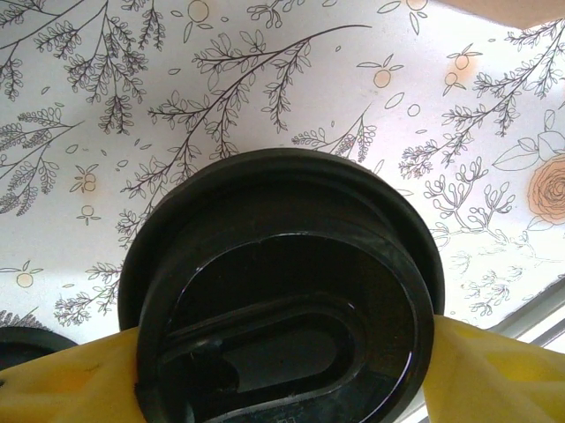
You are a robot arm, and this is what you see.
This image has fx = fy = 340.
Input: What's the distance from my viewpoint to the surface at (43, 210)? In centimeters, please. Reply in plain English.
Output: Roughly 16.9 cm.
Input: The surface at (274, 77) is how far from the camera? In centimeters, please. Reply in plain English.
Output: About 16.1 cm from the camera.
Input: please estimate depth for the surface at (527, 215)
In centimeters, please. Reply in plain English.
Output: It's 19.3 cm away.
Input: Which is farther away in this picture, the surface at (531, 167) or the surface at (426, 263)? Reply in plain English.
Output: Probably the surface at (531, 167).
